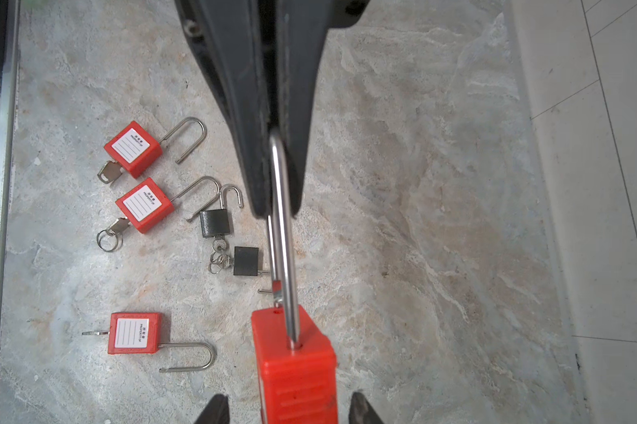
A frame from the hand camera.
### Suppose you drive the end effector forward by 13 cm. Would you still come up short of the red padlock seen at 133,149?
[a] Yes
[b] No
[a]

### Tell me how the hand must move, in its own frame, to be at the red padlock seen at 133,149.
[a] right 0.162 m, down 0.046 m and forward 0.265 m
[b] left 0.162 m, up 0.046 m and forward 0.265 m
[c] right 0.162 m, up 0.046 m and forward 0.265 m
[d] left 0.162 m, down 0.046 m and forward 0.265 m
[b]

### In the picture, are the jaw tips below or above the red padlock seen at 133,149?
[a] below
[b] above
[a]

